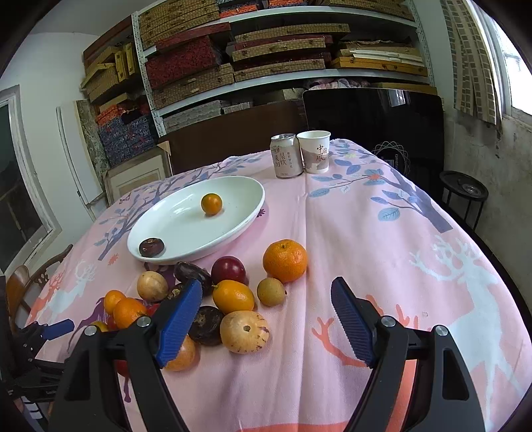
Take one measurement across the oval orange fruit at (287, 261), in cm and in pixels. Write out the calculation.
Real size ~ 4.5 cm
Edge pixels: (266, 249), (305, 271)
Size in pixels = sqrt((305 - 266)**2 + (271 - 249)**2) = 45 px
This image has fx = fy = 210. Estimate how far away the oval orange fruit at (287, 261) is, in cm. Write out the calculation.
Distance = focal length * real size / size in pixels = 210 * 4.5 / 45 = 21.0 cm
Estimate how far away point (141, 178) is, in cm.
117.8
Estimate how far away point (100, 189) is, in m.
1.201
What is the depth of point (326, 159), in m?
0.410
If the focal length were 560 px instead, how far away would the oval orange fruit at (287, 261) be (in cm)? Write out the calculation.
Distance = focal length * real size / size in pixels = 560 * 4.5 / 45 = 56.0 cm
